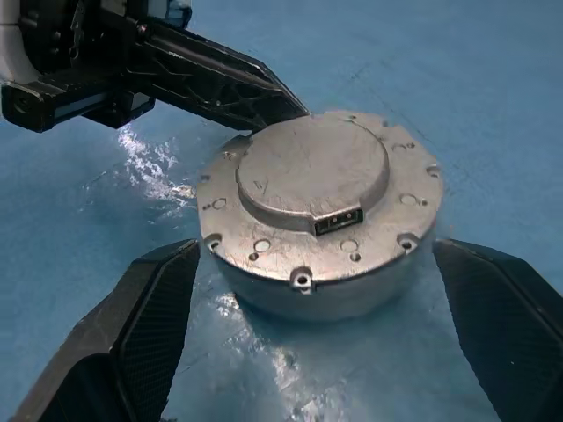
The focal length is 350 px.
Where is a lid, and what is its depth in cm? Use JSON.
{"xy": [314, 171], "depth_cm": 12.3}
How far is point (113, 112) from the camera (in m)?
0.15
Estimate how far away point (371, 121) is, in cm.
14.7
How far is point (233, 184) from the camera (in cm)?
13.3
